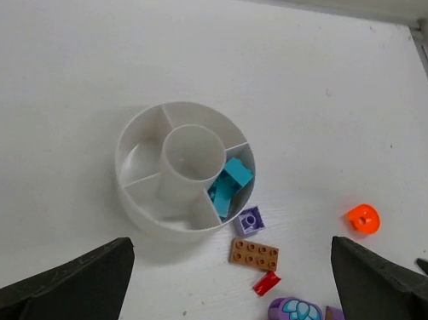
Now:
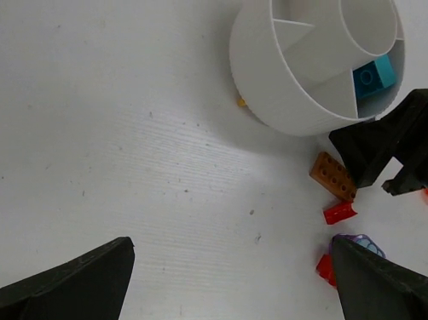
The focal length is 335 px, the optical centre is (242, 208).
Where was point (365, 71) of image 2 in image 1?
[226, 177]
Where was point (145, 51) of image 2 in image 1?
[58, 226]
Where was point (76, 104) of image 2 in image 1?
hidden
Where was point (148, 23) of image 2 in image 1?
[56, 205]
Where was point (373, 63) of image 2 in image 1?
[224, 173]
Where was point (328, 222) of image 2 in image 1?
[259, 295]
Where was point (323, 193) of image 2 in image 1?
[245, 273]
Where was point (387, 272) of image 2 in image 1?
on the gripper
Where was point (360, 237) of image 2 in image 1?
[287, 300]
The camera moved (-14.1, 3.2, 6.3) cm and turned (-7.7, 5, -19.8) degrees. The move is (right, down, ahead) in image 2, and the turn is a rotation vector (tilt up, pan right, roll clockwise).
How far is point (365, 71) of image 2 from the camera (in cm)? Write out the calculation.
Same point in image 1: (226, 177)
Lens distortion: small
With the camera's turn undone = (226, 177) rotated by (7.7, -5, 19.8) degrees = (216, 122)
Shift in x = 216 - 365 = -149 px
Pixels from centre = 216 - 242 = -26 px
Depth = (focal length * move right - pixels from centre * move ahead) / shift = (335 * (-14.1) - (-26) * 6.3) / (-149) = (-4723.5 - (-163.8)) / (-149) = -4559.7 / (-149) = 30.6 cm
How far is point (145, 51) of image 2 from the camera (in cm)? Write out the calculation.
Same point in image 1: (58, 226)
Lens distortion: small
With the camera's turn undone = (58, 226) rotated by (7.7, -5, 19.8) degrees = (28, 108)
Shift in x = 28 - 145 = -117 px
Pixels from centre = 28 - 242 = -214 px
Depth = (focal length * move right - pixels from centre * move ahead) / shift = (335 * (-14.1) - (-214) * 6.3) / (-117) = (-4723.5 - (-1348.2)) / (-117) = -3375.3 / (-117) = 28.8 cm
